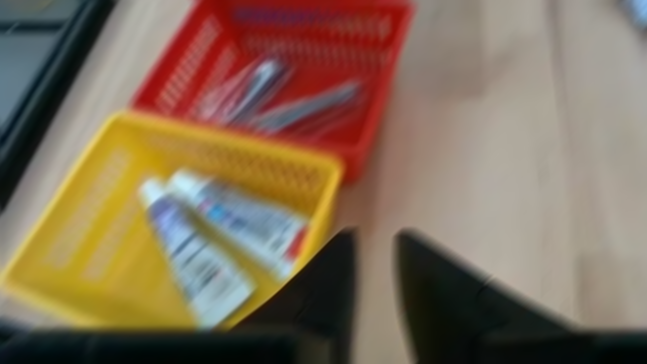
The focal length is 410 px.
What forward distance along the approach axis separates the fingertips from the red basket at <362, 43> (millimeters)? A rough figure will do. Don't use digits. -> Two hundred millimetres
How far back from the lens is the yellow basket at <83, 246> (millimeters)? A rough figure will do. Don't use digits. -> Two hundred forty-one millimetres
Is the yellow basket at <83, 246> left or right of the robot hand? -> Left
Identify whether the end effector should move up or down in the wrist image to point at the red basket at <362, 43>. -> Up
